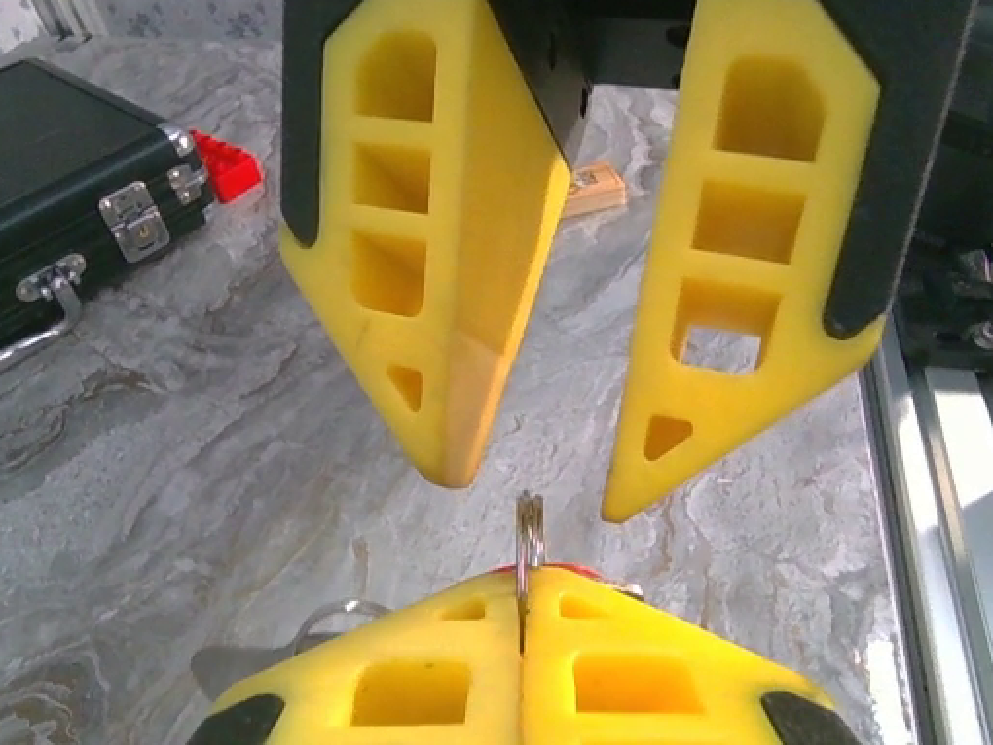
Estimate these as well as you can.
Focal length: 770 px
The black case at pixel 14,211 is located 38.2 centimeters from the end effector's fingertips.
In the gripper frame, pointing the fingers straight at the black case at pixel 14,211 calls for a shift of 24.7 centimeters left and 3.6 centimeters down.
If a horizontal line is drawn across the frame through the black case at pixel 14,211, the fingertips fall below it.
